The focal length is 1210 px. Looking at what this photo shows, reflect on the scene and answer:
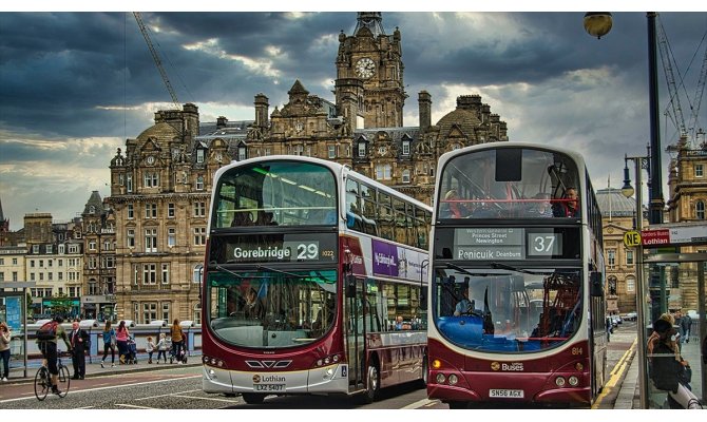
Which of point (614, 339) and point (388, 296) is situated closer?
point (388, 296)

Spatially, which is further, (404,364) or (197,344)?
(197,344)

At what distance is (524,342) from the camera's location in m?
18.0

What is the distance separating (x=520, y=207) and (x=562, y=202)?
0.65m

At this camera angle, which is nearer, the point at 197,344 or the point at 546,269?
the point at 546,269

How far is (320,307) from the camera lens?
2002 cm

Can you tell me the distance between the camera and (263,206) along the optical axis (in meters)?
20.4

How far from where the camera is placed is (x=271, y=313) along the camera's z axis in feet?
65.5

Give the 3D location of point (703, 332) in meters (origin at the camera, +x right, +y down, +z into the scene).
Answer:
(4.75, 1.65, 16.45)

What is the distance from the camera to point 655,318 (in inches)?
662

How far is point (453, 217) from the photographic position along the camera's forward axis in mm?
18438

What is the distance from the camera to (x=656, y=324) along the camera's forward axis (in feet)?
52.0

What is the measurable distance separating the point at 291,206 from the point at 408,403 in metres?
4.90

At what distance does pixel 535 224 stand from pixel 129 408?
805 centimetres

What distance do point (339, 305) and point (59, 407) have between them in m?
5.90

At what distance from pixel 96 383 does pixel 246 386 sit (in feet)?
40.5

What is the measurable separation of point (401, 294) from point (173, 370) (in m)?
16.2

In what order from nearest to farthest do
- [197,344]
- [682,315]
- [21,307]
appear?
[682,315], [21,307], [197,344]

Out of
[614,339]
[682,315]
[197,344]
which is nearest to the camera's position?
[682,315]

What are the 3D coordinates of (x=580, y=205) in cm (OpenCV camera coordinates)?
(343, -9, 1830)

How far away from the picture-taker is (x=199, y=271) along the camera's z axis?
2158cm

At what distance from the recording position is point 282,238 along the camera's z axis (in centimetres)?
2011

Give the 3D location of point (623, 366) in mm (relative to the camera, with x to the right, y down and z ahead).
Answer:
(8170, 4716, 36750)
